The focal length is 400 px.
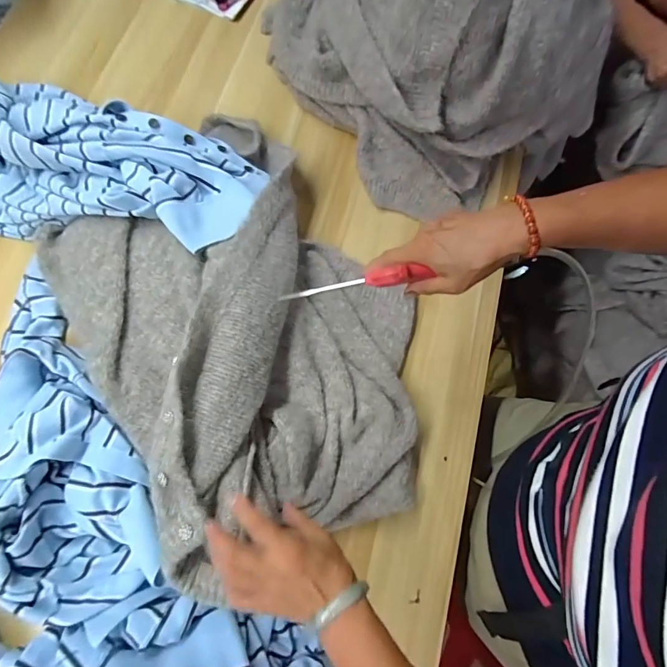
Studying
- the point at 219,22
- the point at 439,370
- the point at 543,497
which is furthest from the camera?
the point at 219,22

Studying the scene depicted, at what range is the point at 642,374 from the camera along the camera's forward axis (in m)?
0.278

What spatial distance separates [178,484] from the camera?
1.385 feet

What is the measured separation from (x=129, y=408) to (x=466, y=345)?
1.515 feet

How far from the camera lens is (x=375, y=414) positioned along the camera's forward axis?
52.6cm

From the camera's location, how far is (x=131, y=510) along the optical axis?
1.589ft

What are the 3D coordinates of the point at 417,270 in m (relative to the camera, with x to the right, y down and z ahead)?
(0.084, -0.062, 0.401)

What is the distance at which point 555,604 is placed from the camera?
1.102 ft

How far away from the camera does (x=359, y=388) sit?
0.542 meters

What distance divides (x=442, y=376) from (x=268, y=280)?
286mm

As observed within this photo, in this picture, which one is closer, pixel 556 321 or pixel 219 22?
pixel 219 22

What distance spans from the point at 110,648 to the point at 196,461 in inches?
8.37

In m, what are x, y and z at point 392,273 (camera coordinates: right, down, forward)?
(0.058, -0.059, 0.393)

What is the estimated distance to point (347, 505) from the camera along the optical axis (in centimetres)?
50.0

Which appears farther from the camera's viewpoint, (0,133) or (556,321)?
(556,321)

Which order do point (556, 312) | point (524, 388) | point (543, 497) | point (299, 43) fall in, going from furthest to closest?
point (524, 388) → point (556, 312) → point (299, 43) → point (543, 497)

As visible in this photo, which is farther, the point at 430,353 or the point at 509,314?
the point at 509,314

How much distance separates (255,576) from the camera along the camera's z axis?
369 millimetres

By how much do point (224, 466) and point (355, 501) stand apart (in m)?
0.171

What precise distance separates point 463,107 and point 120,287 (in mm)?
540

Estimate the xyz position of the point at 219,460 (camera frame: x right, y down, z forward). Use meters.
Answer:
(-0.126, 0.140, 0.444)

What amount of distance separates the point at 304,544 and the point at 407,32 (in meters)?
0.641

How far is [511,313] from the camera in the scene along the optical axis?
1.318 m
